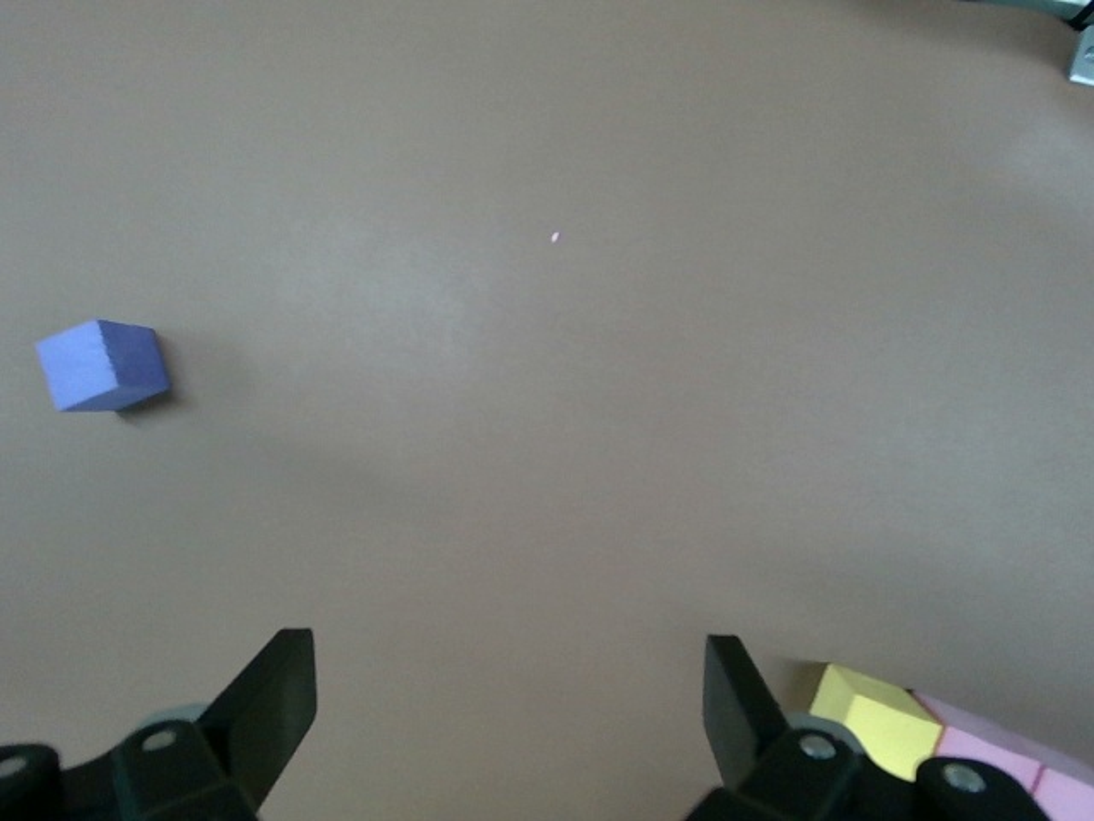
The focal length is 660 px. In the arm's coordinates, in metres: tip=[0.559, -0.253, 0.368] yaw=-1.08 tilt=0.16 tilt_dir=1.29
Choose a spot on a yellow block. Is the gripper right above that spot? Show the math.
Yellow block: pixel (898, 734)
Going straight down, the gripper lands at: (595, 505)
Offset right in the image: about 0.207 m
Offset up in the image: about -0.151 m
Image right, in the arm's axes = (cos(yaw), sin(yaw)) = (cos(-1.08), sin(-1.08)) = (0.471, -0.882)
Image up, in the arm's axes = (-sin(yaw), cos(yaw)) = (0.882, 0.471)
Move = offset right * image right + offset up * image up = 0.207 * (0.471, -0.882) + (-0.151) * (0.882, 0.471) = (-0.036, -0.254) m
Goal = tip + move = (0.559, -0.253) + (-0.036, -0.254) = (0.523, -0.507) m
Length of the move = sqrt((-0.036)^2 + (-0.254)^2) = 0.257 m
Lined up (within 0.02 m)? 0.257 >= 0.02, so no
